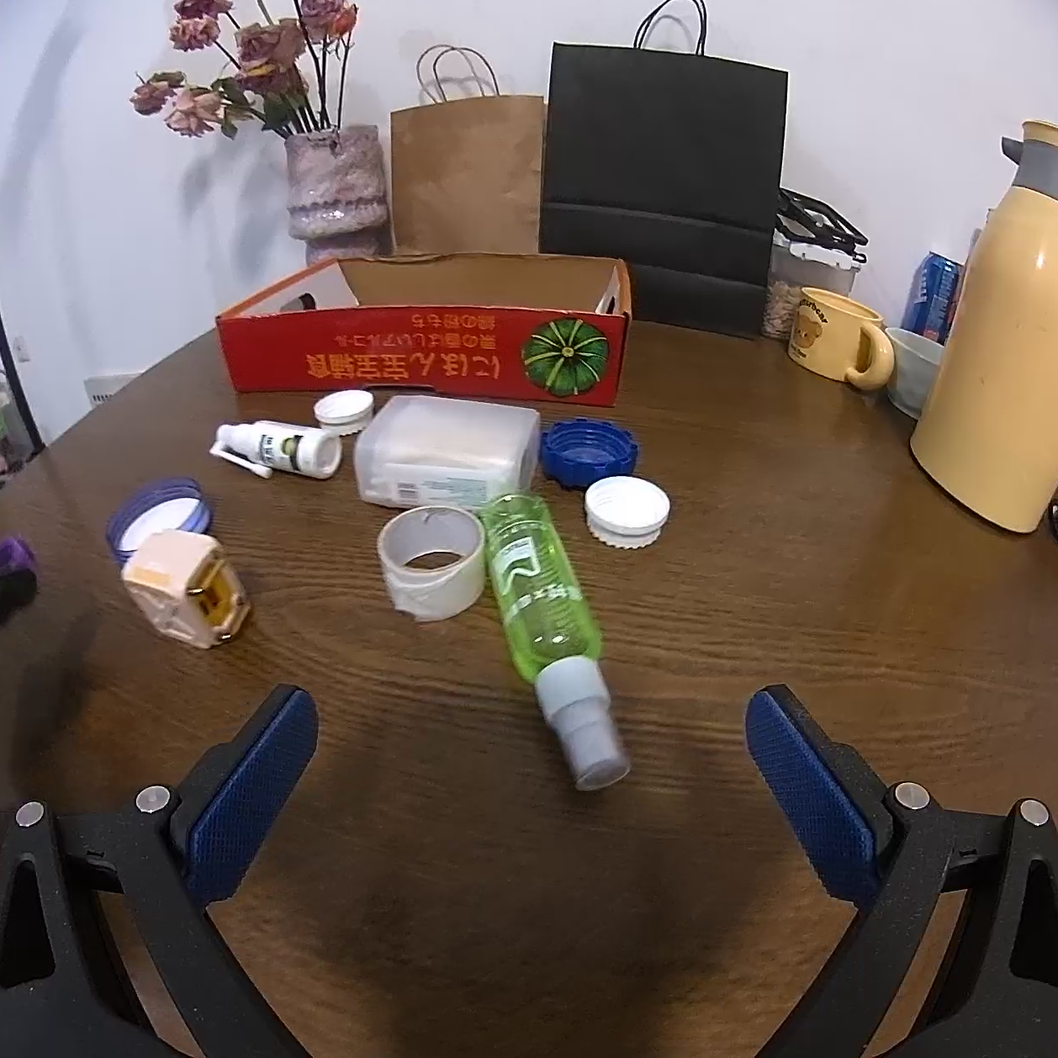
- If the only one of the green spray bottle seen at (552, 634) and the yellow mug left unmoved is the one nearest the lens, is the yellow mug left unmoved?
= no
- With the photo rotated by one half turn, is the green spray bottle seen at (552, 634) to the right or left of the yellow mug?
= right
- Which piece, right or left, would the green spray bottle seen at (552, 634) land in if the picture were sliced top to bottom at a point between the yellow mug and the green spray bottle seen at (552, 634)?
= left
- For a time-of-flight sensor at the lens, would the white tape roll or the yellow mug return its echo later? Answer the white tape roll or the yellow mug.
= the yellow mug
